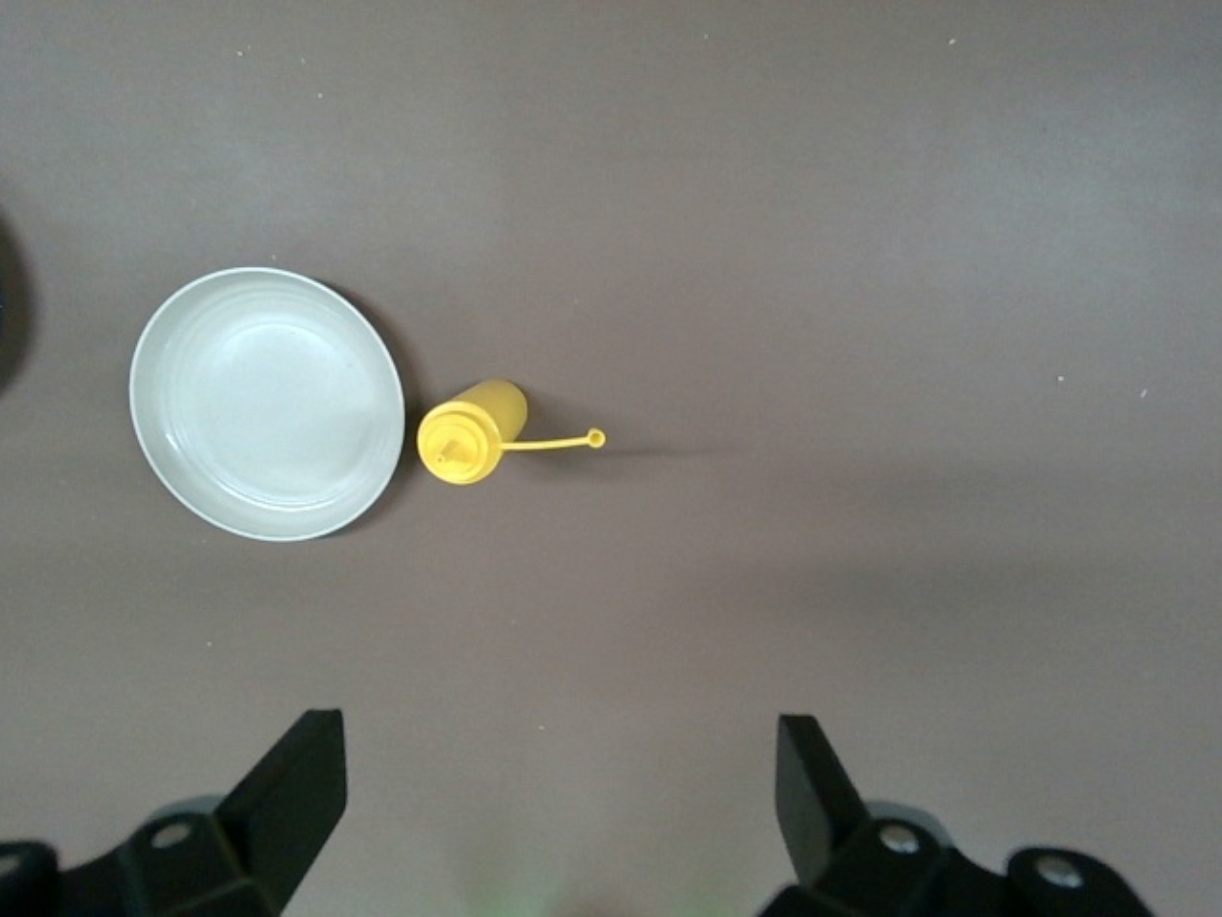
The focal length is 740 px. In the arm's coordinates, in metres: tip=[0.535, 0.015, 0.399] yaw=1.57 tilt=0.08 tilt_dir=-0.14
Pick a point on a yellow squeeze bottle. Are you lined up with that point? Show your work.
Yellow squeeze bottle: at (468, 430)
Spot straight below the gripper: (599, 450)
Offset right in the image ≈ -0.069 m
Offset up in the image ≈ 0.031 m
Image right, in the arm's axes = (cos(yaw), sin(yaw)) = (cos(1.57), sin(1.57)) = (0.001, 1.000)
Image up, in the arm's axes = (-sin(yaw), cos(yaw)) = (-1.000, 0.001)
Move = offset right · image right + offset up · image up = -0.069 · (0.001, 1.000) + 0.031 · (-1.000, 0.001) = (-0.031, -0.069) m
New position = tip + move = (0.535, 0.015) + (-0.031, -0.069) = (0.504, -0.054) m
Length of the move = √((-0.031)² + (-0.069)²) = 0.076 m
Lined up (within 0.02 m)? 0.076 ≥ 0.02, so no
